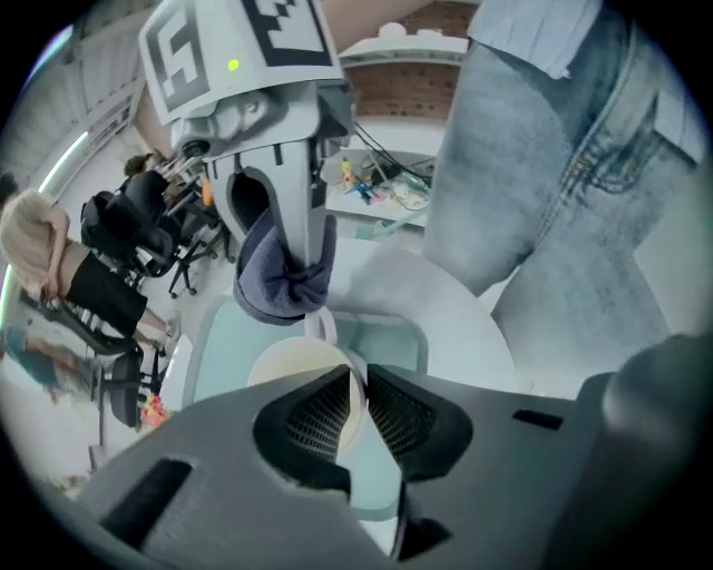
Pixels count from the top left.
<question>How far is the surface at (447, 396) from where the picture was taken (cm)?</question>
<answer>5.5 cm</answer>
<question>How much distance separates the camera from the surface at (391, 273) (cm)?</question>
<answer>21.4 cm</answer>
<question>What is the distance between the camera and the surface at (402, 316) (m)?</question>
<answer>0.187 m</answer>
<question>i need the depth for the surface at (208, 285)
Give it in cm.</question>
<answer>112.4 cm</answer>
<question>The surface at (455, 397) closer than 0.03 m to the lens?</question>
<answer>no</answer>
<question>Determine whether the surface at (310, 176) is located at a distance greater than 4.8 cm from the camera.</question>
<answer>yes</answer>
